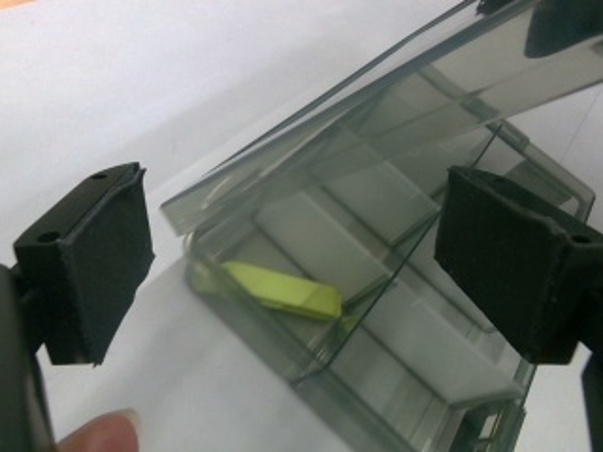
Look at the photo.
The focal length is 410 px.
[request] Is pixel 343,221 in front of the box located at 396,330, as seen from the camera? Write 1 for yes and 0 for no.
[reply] 0
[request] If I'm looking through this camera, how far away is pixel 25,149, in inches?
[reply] 7.0 inches
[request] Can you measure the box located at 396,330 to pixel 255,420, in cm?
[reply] 7.0 centimetres
